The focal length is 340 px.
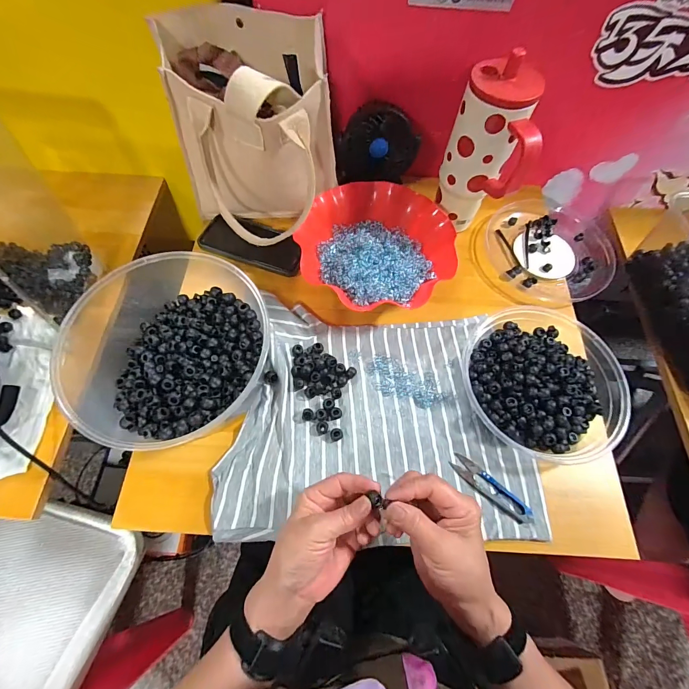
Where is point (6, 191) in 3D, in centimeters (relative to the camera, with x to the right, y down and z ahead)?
(-60.5, -27.3, 61.2)

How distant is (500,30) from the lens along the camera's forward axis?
43.8 centimetres

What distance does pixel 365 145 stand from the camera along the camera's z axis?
0.523 metres

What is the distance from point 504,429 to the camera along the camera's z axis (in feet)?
1.345

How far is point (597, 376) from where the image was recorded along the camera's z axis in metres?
0.464

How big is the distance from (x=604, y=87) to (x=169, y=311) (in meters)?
0.685

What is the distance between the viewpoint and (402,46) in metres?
0.474

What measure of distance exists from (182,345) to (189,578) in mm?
704

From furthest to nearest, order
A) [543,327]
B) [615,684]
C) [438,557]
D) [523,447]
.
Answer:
[615,684] > [543,327] > [523,447] > [438,557]

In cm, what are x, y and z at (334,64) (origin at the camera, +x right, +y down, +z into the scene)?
(-1.4, -39.5, 48.3)

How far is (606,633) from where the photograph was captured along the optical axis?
79.9 cm

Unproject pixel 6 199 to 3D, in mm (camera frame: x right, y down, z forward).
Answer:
(-606, -260, 612)

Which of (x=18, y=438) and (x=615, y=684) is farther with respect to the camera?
(x=615, y=684)

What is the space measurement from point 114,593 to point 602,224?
1077 millimetres

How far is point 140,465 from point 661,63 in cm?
84.7

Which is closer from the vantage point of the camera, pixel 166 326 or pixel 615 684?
pixel 166 326

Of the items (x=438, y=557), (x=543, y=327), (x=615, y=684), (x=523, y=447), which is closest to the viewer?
(x=438, y=557)

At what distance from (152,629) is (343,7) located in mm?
1057

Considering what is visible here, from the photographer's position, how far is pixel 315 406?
44.2 centimetres

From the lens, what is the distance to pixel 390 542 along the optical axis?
0.378 m

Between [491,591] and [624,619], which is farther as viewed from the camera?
[624,619]

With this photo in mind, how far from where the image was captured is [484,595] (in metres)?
0.286

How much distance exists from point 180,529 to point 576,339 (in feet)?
1.890
